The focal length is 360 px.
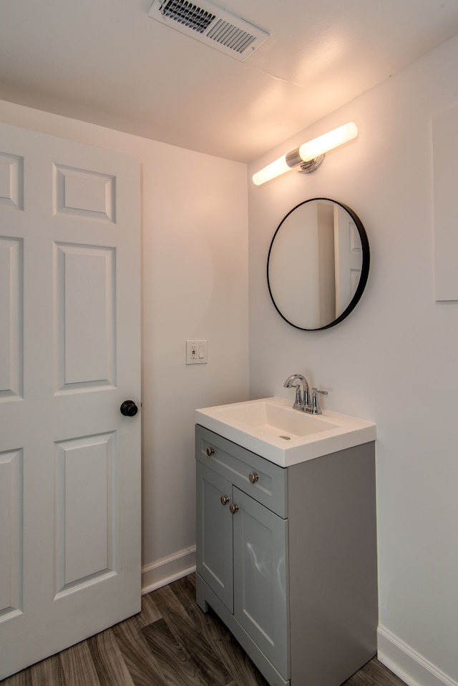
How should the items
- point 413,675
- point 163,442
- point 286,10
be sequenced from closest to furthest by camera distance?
1. point 286,10
2. point 413,675
3. point 163,442

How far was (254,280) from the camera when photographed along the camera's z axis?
2043 millimetres

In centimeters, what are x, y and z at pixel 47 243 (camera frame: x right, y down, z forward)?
(-69, -38, 136)

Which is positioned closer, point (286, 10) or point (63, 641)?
point (286, 10)

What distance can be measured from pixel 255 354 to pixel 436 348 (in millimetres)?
1014

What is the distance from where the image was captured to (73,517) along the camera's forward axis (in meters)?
1.42

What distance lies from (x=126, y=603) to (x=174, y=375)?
102 cm

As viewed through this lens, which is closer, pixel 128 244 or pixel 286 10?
pixel 286 10

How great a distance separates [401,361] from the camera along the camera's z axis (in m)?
1.29

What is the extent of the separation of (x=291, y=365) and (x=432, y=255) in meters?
0.81

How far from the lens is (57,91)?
139 cm

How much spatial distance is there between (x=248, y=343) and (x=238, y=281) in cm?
36

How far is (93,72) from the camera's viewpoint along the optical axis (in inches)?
51.1

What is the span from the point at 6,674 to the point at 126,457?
0.83 m

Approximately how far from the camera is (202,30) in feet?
3.62

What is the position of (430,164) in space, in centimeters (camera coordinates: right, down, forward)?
(67, -60, 120)

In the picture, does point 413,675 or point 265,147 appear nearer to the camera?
point 413,675

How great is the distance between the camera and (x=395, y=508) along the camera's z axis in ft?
4.32

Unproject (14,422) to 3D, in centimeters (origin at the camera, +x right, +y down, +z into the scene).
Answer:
(-79, 29, 131)

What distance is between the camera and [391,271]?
133cm

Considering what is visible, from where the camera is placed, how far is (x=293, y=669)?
1.14m

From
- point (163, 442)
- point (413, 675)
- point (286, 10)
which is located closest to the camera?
point (286, 10)

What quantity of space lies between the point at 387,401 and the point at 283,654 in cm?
91
